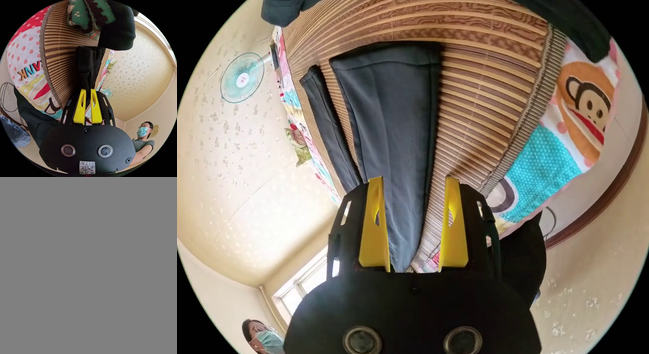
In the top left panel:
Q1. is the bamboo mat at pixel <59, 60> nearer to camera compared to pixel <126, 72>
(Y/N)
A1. Y

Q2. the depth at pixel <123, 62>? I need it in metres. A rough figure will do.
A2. roughly 1.15 metres

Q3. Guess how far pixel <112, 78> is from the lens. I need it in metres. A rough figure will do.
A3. roughly 1.63 metres

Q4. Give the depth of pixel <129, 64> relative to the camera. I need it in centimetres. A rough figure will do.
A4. roughly 111 centimetres

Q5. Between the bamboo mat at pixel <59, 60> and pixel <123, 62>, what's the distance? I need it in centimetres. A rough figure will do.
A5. roughly 163 centimetres

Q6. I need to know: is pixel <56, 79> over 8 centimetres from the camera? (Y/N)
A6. Y

